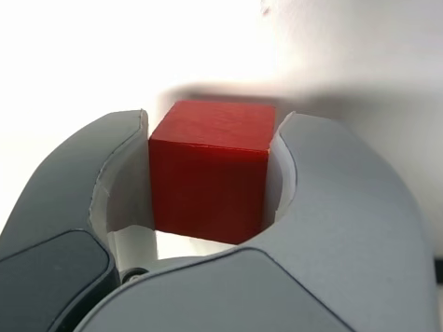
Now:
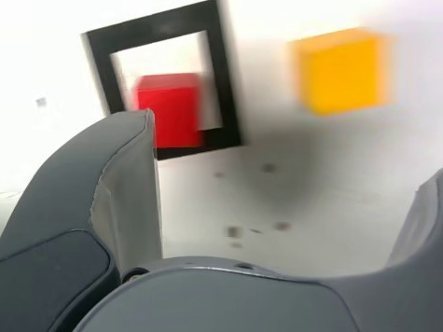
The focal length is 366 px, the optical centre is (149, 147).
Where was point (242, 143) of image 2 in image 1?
out of view
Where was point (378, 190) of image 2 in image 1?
out of view
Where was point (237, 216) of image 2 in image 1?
out of view
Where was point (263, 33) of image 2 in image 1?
out of view
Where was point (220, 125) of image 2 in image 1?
out of view
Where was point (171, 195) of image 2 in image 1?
out of view
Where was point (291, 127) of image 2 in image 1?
out of view
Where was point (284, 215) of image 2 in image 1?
out of view
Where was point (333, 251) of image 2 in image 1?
out of view
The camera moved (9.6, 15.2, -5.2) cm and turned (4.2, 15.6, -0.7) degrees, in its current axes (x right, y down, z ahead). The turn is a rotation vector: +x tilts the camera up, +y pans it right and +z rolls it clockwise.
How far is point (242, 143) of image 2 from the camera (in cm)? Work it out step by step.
Match in image 1: out of view, so can't triangulate
Depth by eye ≈ 27.4 cm
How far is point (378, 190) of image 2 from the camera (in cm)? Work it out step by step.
Match in image 1: out of view, so can't triangulate
Depth by eye ≈ 27.8 cm
